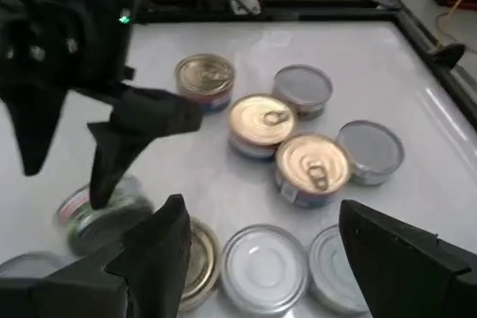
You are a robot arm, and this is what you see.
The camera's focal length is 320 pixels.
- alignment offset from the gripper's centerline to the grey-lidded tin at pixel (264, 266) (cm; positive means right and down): (1.4, 14.9)
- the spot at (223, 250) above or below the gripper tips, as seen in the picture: below
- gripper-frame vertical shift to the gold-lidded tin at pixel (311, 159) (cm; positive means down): 7.9
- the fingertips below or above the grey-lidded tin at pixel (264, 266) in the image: above
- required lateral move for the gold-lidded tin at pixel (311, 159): right
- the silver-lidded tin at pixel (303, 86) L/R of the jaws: right
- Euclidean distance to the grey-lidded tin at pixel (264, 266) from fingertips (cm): 21.3
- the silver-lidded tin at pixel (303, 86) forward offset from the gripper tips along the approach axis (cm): 37.3
